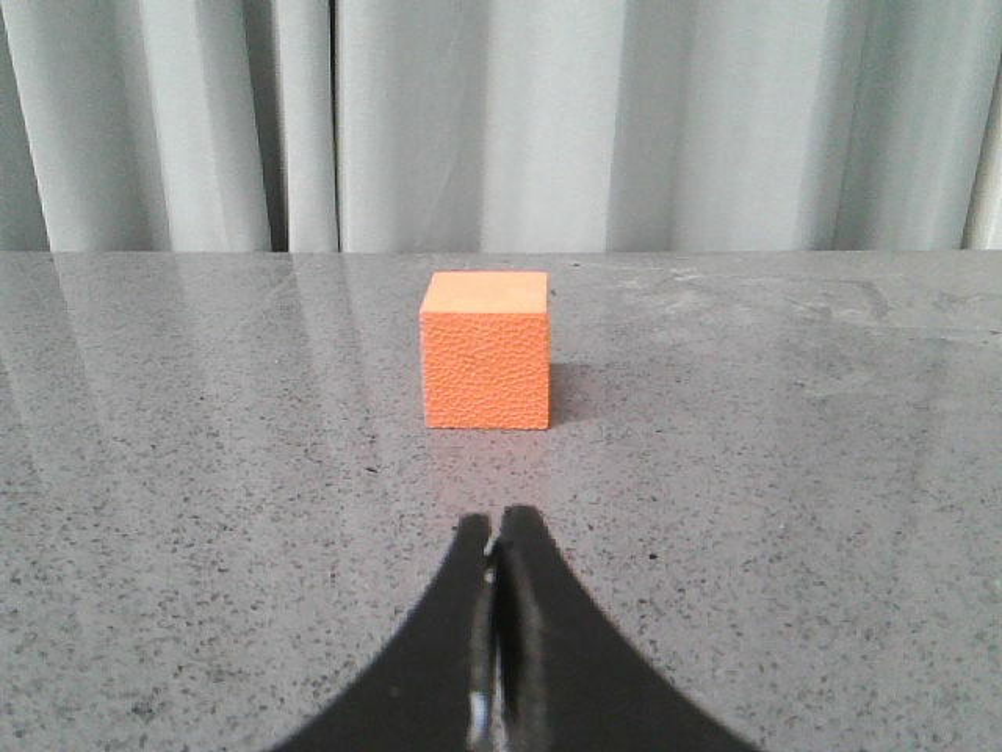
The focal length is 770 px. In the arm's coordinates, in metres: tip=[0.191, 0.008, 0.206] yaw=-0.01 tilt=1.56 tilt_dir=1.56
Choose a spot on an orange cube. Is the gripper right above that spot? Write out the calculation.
Orange cube: pixel (486, 347)
Where the gripper would land: below the image
Offset right in the image: about -0.010 m
Offset up in the image: about 0.238 m
Image right, in the arm's axes = (cos(yaw), sin(yaw)) = (cos(-0.01), sin(-0.01)) = (1.000, -0.010)
Image up, in the arm's axes = (-sin(yaw), cos(yaw)) = (0.010, 1.000)
Move = offset right * image right + offset up * image up = -0.010 * (1.000, -0.010) + 0.238 * (0.010, 1.000) = (-0.008, 0.238) m
Target = tip + move = (0.191, 0.008) + (-0.008, 0.238) = (0.183, 0.246) m
Length of the move = sqrt((-0.008)^2 + 0.238^2) = 0.238 m
Lined up (within 0.02 m)? 0.238 >= 0.02, so no
